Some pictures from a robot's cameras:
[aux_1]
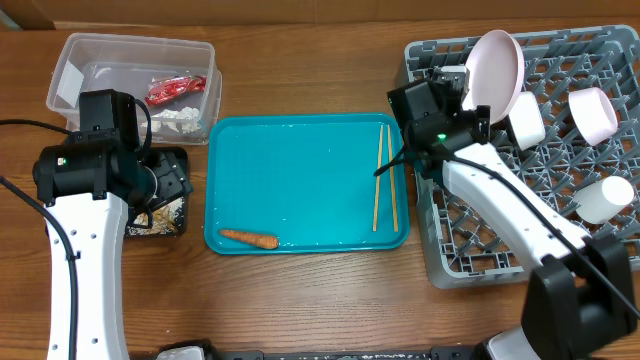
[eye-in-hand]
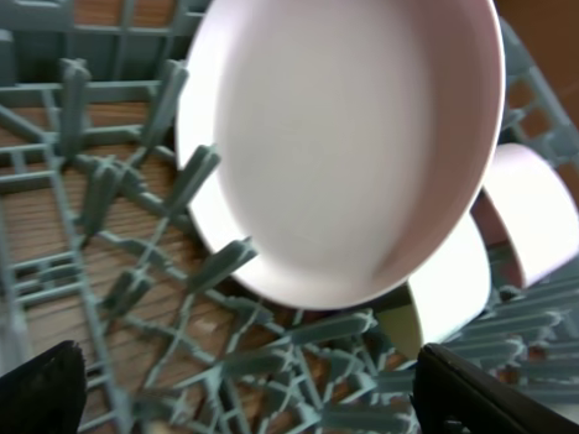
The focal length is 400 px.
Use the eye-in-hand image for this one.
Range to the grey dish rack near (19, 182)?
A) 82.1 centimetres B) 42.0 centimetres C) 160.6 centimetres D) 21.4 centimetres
D) 21.4 centimetres
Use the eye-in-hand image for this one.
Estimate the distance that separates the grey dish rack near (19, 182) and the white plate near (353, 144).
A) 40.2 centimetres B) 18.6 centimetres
B) 18.6 centimetres
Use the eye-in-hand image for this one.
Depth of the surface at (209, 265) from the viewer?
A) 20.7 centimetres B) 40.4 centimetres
A) 20.7 centimetres
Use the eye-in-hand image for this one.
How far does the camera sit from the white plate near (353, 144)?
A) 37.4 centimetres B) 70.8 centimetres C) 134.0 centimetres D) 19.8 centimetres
D) 19.8 centimetres
